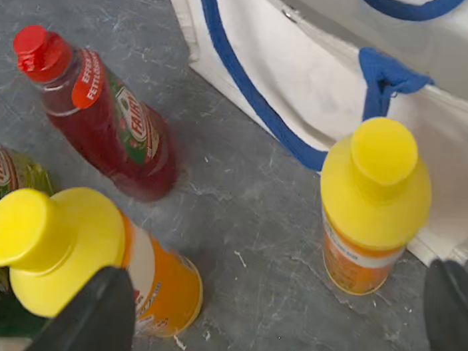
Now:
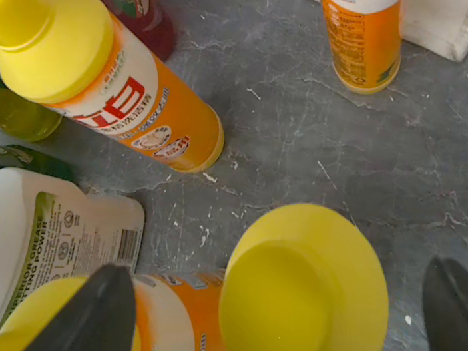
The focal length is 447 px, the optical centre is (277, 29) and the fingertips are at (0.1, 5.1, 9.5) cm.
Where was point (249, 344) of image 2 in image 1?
out of view
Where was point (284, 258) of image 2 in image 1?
out of view
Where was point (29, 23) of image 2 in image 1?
[55, 253]
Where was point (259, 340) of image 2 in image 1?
out of view
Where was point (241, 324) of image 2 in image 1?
out of view
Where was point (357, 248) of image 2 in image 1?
out of view
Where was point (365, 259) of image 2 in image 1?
out of view
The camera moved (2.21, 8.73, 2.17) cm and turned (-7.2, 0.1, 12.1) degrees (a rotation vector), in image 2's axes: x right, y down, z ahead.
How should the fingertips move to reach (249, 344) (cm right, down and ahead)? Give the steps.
Same point in image 1: out of view, so can't triangulate
Depth by eye ≈ 11.1 cm
Right of the camera ≈ -0.7 cm
Down from the camera ≈ 7.3 cm
From the fingertips = (right, down, depth) − fingertips = (-0.7, 7.3, 11.1) − (0.1, 5.1, 9.5) = (-0.8, 2.2, 1.6) cm
Would the fingertips close on that exact spot? no
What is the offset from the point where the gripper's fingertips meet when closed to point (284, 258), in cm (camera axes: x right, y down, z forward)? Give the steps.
Same point in image 1: out of view, so can't triangulate
Depth by eye ≈ 11.8 cm
Right of the camera ≈ 0.2 cm
Down from the camera ≈ 5.7 cm
From the fingertips = (right, down, depth) − fingertips = (0.2, 5.7, 11.8) − (0.1, 5.1, 9.5) = (0.1, 0.6, 2.3) cm
Would the fingertips close on that exact spot? no
